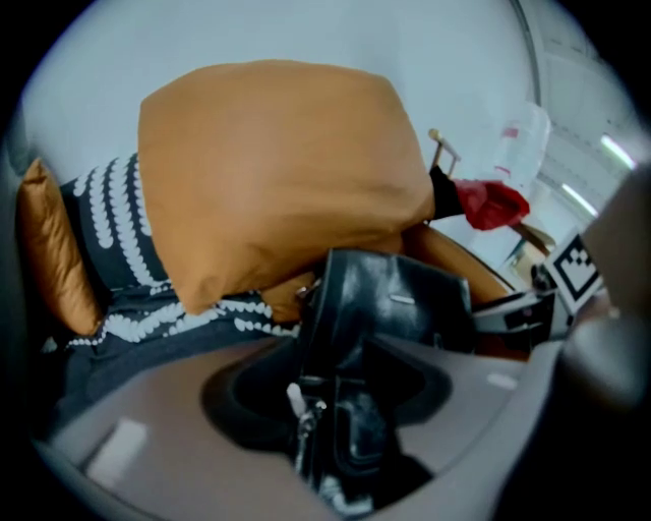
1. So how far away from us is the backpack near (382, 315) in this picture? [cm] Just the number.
16.2
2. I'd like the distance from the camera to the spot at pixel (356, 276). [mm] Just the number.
158
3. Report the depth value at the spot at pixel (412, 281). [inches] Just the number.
7.0
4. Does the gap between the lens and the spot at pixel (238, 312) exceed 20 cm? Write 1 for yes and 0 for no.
1
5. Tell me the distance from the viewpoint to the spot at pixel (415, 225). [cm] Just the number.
34.2
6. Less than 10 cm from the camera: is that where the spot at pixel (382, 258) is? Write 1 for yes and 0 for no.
0
